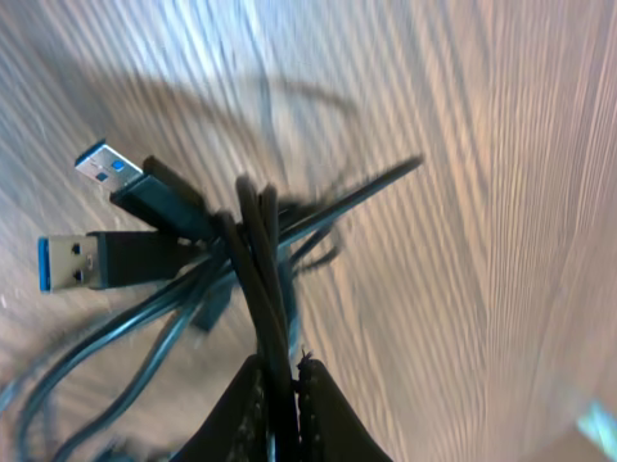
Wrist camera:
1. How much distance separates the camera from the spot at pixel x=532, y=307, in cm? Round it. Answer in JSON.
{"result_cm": 45}
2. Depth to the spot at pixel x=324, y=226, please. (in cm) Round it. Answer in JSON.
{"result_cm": 25}
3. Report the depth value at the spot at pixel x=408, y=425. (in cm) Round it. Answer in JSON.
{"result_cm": 48}
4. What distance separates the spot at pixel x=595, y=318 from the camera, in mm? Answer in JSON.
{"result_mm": 550}
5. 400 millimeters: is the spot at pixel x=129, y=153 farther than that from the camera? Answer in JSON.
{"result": false}
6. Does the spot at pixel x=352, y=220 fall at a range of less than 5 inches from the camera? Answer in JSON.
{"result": false}
